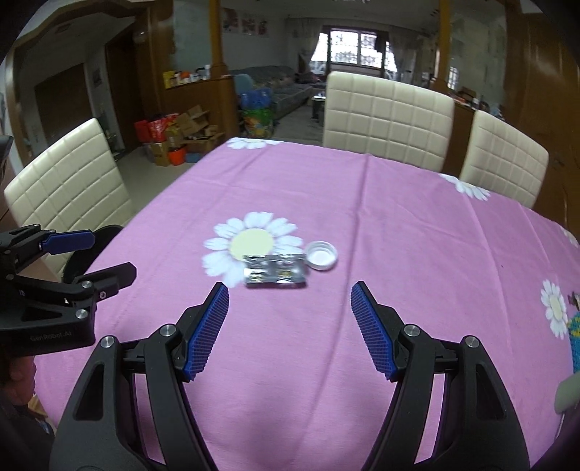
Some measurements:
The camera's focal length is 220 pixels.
What's the straight distance from the surface at [460, 221] over to the surface at [150, 342] in m? Digits only. 0.462
What's the straight distance from the surface at [121, 94] over to the surface at [226, 241] in m? Digits only. 3.757
What's the straight distance from the surface at [219, 255] over to the surface at [445, 72] in m? Digits only. 2.035
Which is nearer in depth, the surface at [445, 72] or the surface at [219, 255]? surface at [219, 255]
i need the depth for the surface at [226, 241]
I need it in m. Digits only. 0.307
Depth estimate for the surface at [121, 94], please. I need it in m. Digits only. 2.173
What distance is the surface at [150, 342] from the camera at in m? Digits only. 0.063
